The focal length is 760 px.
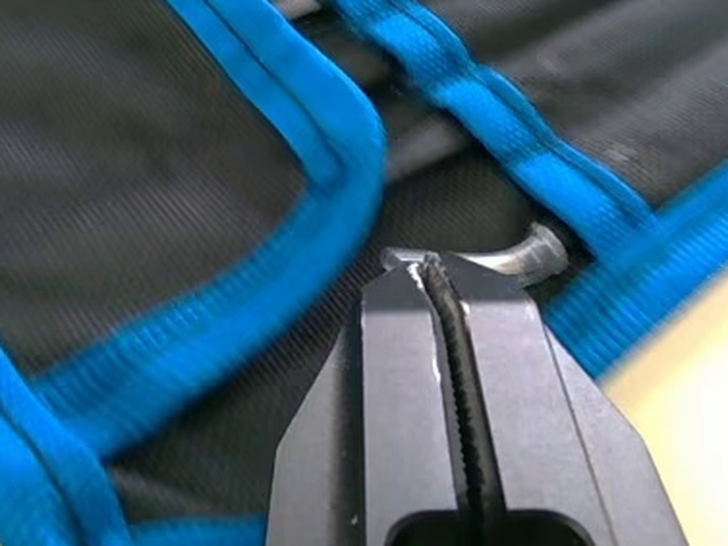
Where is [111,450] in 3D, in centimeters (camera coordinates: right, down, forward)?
(-3.0, 2.1, 8.9)

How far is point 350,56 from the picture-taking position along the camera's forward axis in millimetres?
129

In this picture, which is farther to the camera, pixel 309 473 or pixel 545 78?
pixel 545 78

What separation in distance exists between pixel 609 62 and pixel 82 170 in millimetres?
92

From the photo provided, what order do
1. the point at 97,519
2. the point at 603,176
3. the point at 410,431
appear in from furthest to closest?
the point at 603,176, the point at 97,519, the point at 410,431

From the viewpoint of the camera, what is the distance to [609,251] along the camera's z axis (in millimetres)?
109

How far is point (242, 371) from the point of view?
9.9 centimetres

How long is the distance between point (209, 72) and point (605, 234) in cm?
7.0

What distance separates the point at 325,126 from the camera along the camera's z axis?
0.390 ft

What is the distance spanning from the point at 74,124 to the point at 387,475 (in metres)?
0.087

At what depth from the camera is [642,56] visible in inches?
5.28

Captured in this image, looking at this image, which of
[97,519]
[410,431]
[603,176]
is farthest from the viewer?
[603,176]

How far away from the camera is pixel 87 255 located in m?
0.106

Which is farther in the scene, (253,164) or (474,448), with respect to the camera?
(253,164)

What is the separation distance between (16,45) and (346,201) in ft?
0.221

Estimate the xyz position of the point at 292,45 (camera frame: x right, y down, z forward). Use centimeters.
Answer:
(-1.2, -3.9, 12.7)

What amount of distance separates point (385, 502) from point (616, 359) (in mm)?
56

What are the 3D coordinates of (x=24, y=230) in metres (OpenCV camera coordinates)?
(-0.049, -0.006, 0.108)

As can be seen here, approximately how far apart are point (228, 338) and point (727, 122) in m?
0.090

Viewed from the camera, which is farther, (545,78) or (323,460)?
(545,78)

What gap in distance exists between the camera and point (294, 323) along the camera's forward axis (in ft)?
0.338

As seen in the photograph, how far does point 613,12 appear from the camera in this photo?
0.141m

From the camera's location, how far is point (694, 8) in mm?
143
